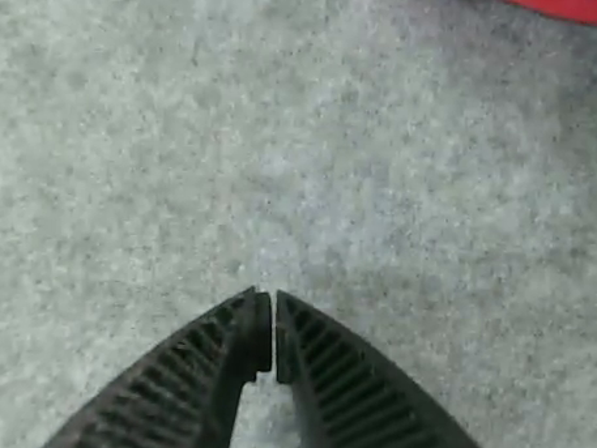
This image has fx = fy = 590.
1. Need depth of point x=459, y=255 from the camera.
~13.9 centimetres.
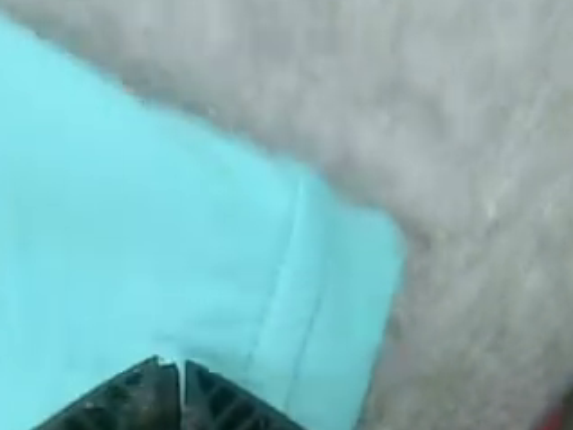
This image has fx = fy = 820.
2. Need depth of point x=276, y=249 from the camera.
~13.4 centimetres.
